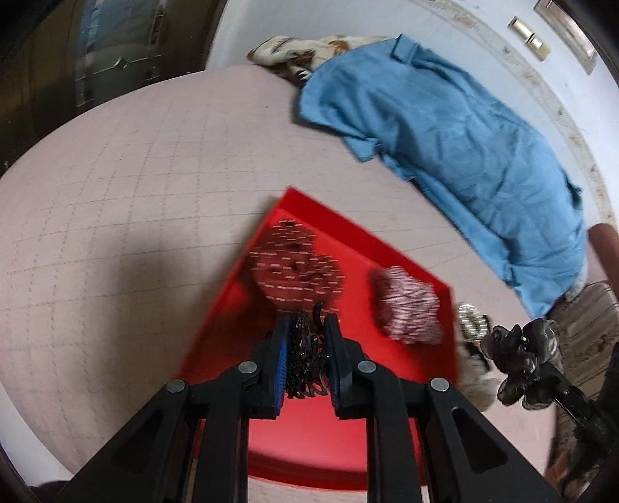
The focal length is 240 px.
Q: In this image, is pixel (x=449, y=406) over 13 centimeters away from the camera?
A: Nope.
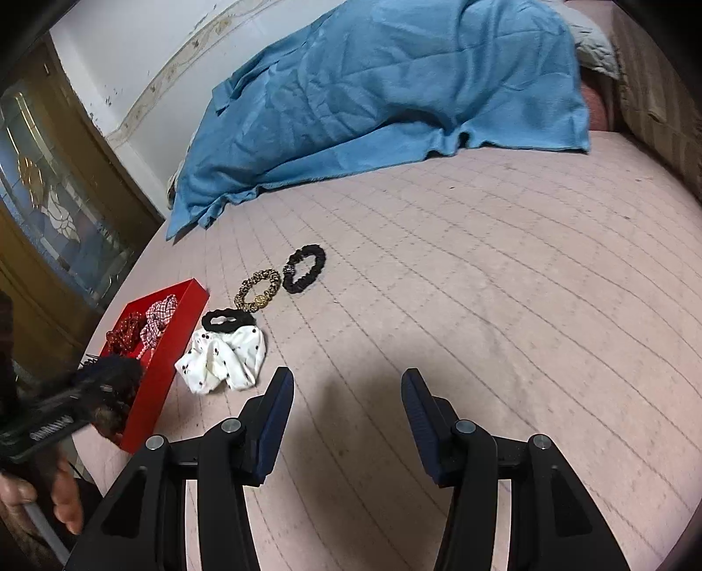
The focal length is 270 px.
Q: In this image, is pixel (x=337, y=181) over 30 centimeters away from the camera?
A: Yep.
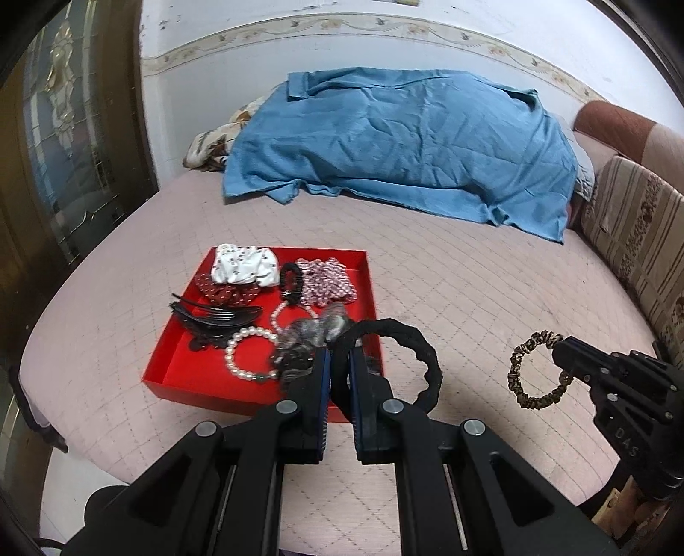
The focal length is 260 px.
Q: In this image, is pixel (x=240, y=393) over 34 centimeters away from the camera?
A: Nope.
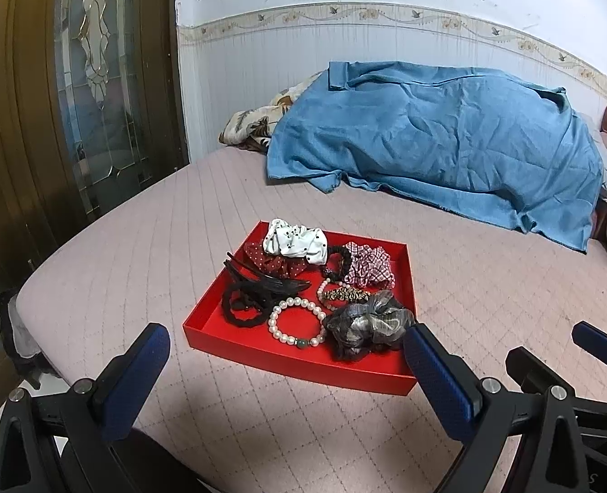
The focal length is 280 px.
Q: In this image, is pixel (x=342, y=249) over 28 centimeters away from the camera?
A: Yep.
